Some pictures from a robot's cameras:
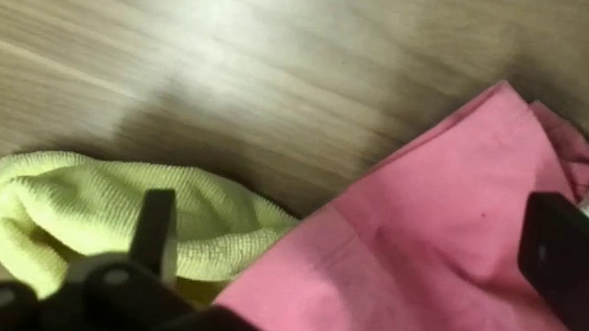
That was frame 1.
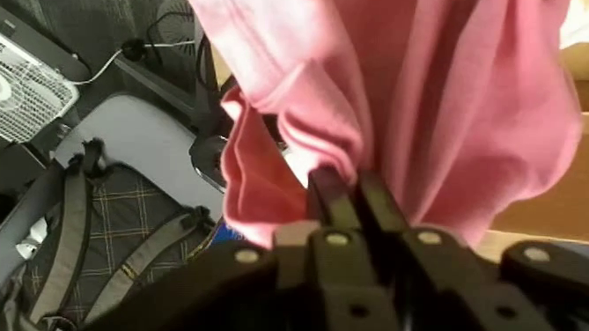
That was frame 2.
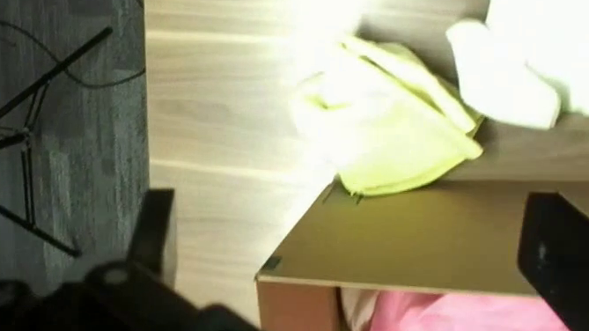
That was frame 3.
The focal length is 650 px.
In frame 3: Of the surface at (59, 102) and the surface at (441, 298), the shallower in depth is the surface at (441, 298).
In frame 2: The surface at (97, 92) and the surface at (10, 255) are 31.9 inches apart.
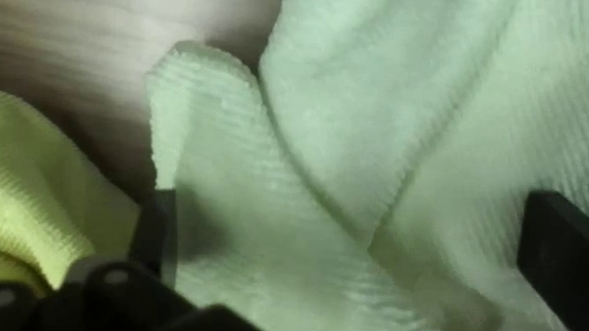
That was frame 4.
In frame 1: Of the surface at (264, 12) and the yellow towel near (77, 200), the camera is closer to the yellow towel near (77, 200).
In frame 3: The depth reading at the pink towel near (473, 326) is 27.0 inches.
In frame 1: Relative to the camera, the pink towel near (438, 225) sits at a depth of 10.4 inches.
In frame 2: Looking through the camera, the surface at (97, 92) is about 85.8 inches away.
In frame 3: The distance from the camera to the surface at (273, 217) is 31.4 inches.
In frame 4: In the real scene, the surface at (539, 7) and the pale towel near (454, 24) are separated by 0.8 inches, point to point.
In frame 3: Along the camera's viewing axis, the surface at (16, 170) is 70.5 inches out.
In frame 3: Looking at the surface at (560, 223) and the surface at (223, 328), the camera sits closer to the surface at (223, 328).
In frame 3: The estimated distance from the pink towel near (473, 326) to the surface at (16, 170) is 58.4 inches.
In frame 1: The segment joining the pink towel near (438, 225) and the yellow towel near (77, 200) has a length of 5.6 inches.
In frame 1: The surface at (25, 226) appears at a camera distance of 11.6 inches.
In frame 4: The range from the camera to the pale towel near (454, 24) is 6.3 inches.
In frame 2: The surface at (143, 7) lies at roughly 74.5 inches from the camera.
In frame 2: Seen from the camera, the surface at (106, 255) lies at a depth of 60.4 inches.
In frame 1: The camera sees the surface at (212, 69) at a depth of 11.8 inches.
